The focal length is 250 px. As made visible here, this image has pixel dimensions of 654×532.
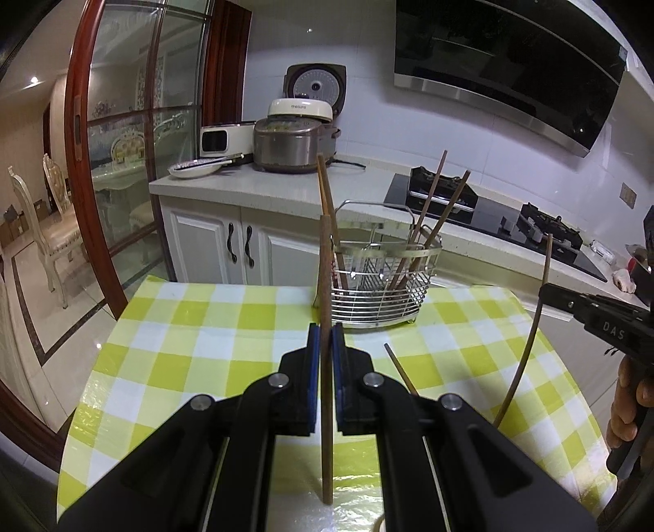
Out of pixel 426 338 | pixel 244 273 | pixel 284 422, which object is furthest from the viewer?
pixel 244 273

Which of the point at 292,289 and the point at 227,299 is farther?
the point at 292,289

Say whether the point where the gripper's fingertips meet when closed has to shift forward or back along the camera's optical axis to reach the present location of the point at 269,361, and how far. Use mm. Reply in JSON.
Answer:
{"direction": "forward", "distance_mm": 178}

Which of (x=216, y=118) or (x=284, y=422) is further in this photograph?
(x=216, y=118)

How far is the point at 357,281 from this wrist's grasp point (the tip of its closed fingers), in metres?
0.182

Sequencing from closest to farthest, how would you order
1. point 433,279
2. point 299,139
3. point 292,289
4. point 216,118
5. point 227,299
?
1. point 227,299
2. point 292,289
3. point 433,279
4. point 299,139
5. point 216,118

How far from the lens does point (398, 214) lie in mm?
535

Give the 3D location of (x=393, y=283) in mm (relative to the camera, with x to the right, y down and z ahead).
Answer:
(86, 18, 315)

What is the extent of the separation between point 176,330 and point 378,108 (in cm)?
103.3

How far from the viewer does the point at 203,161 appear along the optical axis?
2.495ft

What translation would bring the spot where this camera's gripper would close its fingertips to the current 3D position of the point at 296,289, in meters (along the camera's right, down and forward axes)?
(-0.053, 0.001, 0.307)

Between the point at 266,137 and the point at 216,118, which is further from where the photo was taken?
the point at 216,118

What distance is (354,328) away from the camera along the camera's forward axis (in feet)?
1.230

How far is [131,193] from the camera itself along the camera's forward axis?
0.748 metres

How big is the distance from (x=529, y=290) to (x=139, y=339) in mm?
821

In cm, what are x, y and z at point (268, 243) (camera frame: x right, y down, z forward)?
(-15.9, -7.2, 67.8)

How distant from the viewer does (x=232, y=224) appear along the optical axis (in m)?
0.680

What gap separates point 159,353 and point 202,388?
0.302ft

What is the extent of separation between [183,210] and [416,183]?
2.392 ft

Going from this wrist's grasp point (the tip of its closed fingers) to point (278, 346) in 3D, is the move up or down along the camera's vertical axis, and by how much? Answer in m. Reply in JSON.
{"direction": "down", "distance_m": 0.071}

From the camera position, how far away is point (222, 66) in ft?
2.827

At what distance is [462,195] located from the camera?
2.060 feet

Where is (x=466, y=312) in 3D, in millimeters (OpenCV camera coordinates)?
(267, 83, 423)

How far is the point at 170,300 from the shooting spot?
0.377 metres

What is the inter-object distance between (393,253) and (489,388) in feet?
0.818

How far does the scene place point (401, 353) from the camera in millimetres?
337

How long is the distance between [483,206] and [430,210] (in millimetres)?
308
